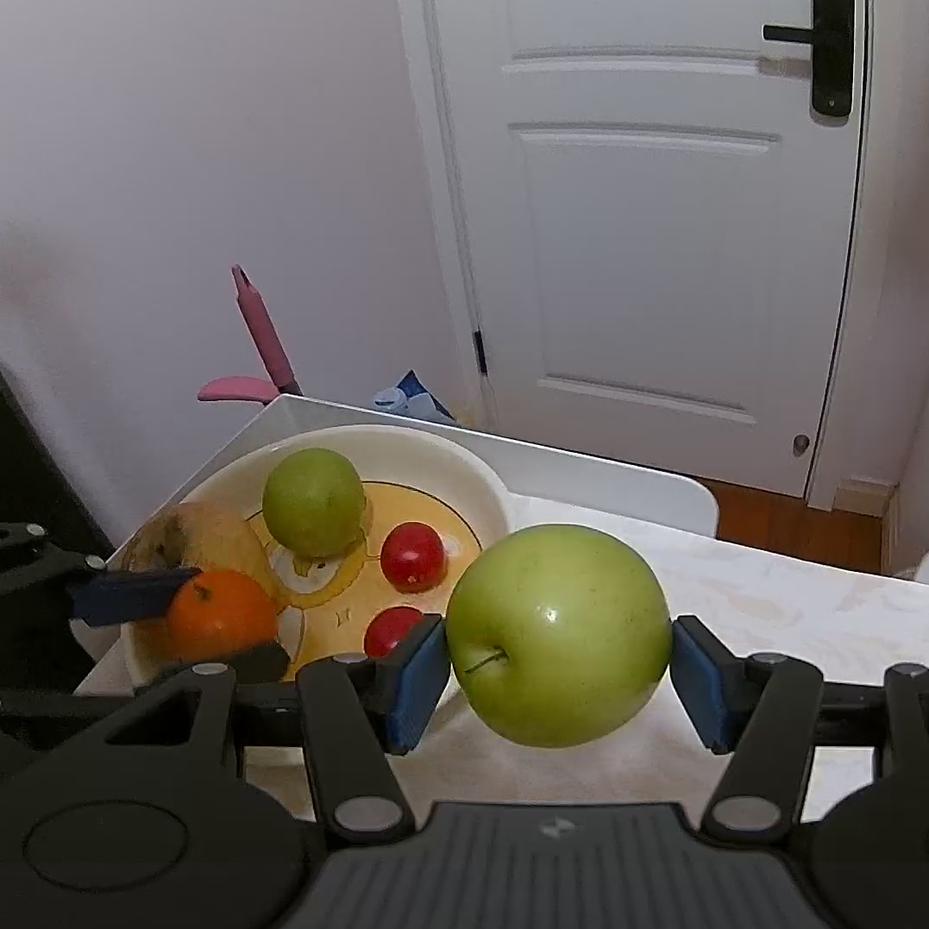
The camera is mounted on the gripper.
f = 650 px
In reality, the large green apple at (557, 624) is 2 inches wide.
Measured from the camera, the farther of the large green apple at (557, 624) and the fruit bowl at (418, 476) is the fruit bowl.
